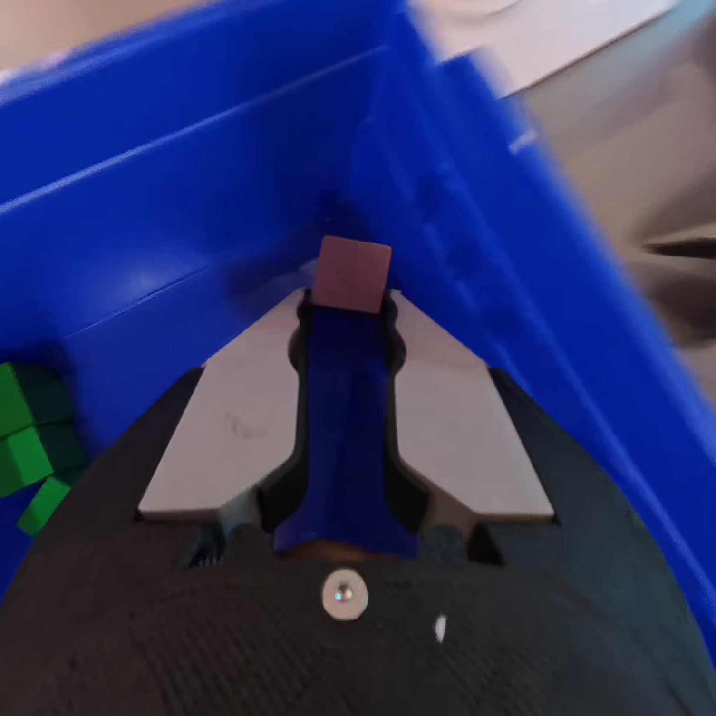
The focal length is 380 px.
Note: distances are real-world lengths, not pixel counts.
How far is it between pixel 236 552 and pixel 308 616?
0.60 inches

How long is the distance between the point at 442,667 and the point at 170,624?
3.3cm

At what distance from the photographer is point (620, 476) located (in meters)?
0.114

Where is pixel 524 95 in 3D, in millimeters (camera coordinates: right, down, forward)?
(92, -146, 203)

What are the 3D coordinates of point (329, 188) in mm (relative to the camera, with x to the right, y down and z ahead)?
(-13, -77, 167)

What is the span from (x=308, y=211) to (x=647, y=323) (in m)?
0.140

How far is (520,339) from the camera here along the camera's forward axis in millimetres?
123

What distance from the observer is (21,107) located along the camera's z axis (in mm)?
79

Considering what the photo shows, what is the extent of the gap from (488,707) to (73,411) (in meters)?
0.186

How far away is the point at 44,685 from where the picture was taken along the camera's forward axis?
45 millimetres

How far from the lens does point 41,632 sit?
0.170 feet

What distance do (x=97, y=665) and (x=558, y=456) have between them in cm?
7.5

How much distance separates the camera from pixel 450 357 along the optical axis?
9.8cm

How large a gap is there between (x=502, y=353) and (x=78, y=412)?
0.179m

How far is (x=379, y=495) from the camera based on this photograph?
0.582 ft

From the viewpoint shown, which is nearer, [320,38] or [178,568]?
[178,568]

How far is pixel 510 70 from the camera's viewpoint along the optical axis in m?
0.199

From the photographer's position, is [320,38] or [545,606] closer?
[545,606]

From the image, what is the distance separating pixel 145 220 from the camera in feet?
0.422

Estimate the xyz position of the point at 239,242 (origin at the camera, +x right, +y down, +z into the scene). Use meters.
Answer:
(-0.054, -0.054, 0.170)
